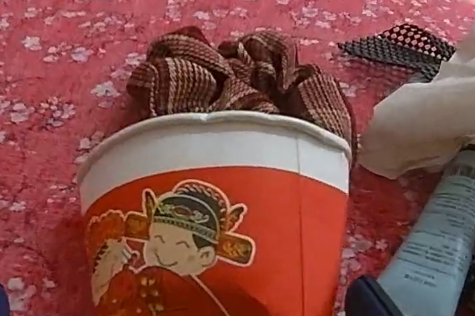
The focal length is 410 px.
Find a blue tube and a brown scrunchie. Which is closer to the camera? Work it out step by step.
Blue tube: at (422, 279), depth: about 12.7 cm
Brown scrunchie: at (256, 70), depth: about 17.2 cm
Compare the depths: 12.7 < 17.2
Answer: blue tube
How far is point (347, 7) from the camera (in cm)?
27.6
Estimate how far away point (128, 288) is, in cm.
10.2
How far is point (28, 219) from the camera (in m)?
0.146
